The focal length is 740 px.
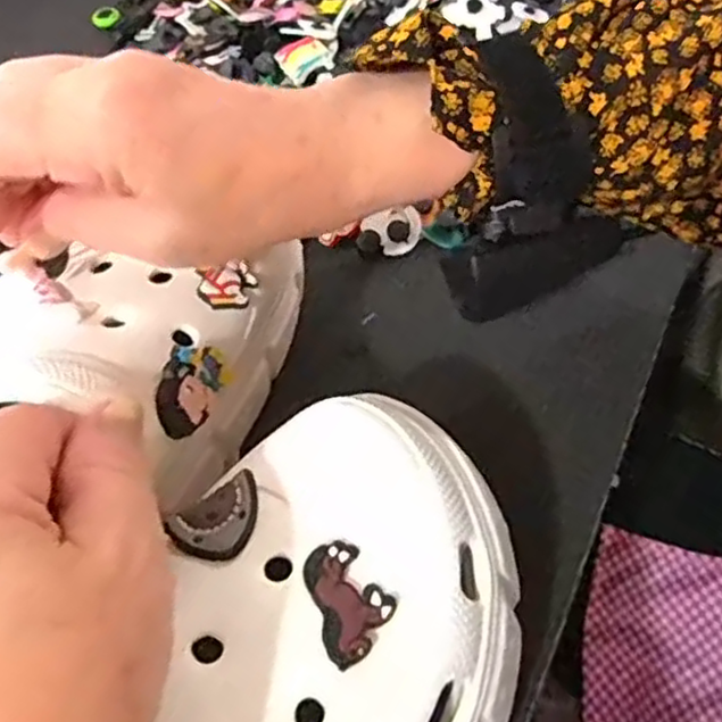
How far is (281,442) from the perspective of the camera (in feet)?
0.801

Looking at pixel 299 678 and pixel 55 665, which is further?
pixel 299 678

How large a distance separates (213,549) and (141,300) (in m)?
0.095

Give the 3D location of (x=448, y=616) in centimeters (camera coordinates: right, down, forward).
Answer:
(2.6, 6.8, 22.4)

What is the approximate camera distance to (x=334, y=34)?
0.423m

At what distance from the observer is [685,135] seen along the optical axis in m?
0.242

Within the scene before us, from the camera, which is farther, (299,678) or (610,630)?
(610,630)

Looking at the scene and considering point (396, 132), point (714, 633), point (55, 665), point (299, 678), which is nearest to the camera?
point (55, 665)

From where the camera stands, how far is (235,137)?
219 millimetres

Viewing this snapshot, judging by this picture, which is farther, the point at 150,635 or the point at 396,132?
the point at 396,132

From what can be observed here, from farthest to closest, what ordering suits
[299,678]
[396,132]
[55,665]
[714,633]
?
[714,633], [396,132], [299,678], [55,665]

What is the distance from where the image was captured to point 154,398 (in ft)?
0.815

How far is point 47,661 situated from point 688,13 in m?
0.261

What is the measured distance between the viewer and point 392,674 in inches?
8.48

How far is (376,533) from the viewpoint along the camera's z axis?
228 millimetres

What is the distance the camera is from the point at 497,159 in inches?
9.47

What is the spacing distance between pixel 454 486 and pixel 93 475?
102mm

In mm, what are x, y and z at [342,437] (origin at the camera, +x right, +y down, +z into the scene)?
(-4, 21, 242)

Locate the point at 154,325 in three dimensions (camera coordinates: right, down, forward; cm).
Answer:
(-6.8, -1.5, 26.9)

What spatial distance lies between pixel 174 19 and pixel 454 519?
0.419m

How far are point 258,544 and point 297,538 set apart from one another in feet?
0.035

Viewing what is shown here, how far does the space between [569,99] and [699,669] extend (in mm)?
401

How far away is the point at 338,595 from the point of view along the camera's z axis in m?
0.218
